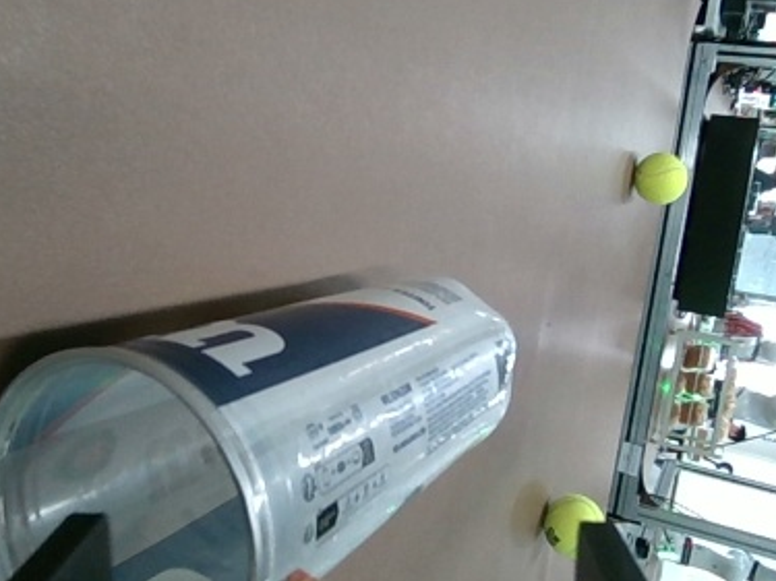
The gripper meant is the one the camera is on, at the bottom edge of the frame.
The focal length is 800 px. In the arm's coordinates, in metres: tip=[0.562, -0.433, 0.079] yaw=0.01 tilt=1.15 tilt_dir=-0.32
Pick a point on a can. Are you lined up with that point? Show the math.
Can: at (245, 449)
Where the gripper would land if it went straight down: (267, 539)
Gap right in the image ≈ 0.004 m
Gap up in the image ≈ 0.018 m
Image right, in the arm's axes = (cos(yaw), sin(yaw)) = (cos(0.01), sin(0.01)) = (1.000, 0.010)
Image up, in the arm's axes = (-sin(yaw), cos(yaw)) = (-0.010, 1.000)
Move = gap right · image right + gap up · image up = 0.004 · (1.000, 0.010) + 0.018 · (-0.010, 1.000) = (0.004, 0.018) m
New position = tip + move = (0.562, -0.433) + (0.004, 0.018) = (0.566, -0.415) m
Distance to move = √(0.004² + 0.018²) = 0.018 m
Lined up (within 0.02 m)? 0.018 < 0.02, so yes
